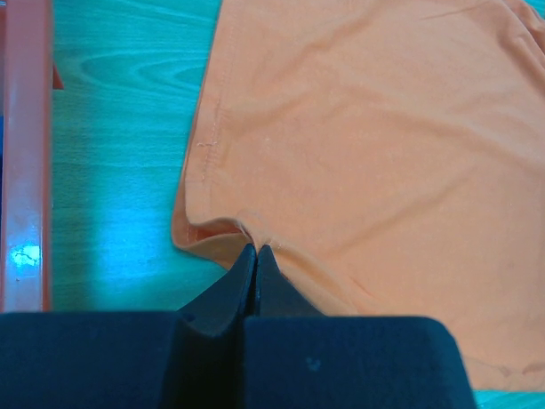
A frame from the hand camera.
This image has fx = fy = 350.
- Which is farther out, pixel <318, 244> or pixel <538, 372>?
- pixel <538, 372>
- How far apart, point to point, are pixel <538, 372> and pixel <420, 59> (centimeters)?
- about 28.7 cm
- I want to know how far pixel <429, 142> is from the camera. [centimeters]
- about 29.8 cm
